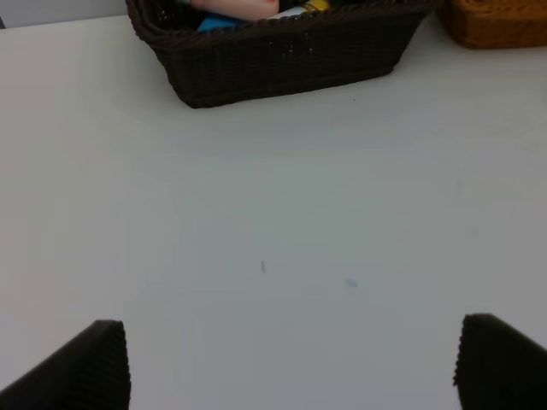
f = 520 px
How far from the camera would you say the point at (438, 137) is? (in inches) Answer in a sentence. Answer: From the lens, the point at (438, 137) is about 20.3 inches away.
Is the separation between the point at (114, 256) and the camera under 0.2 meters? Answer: No.
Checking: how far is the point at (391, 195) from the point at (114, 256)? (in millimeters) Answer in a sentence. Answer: The point at (391, 195) and the point at (114, 256) are 246 millimeters apart.
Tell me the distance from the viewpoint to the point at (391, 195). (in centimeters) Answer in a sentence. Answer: The distance between the lens and the point at (391, 195) is 47.1 centimeters.
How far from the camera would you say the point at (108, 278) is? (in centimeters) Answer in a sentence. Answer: The point at (108, 278) sits 41.3 centimeters from the camera.
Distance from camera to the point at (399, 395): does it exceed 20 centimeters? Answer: Yes.
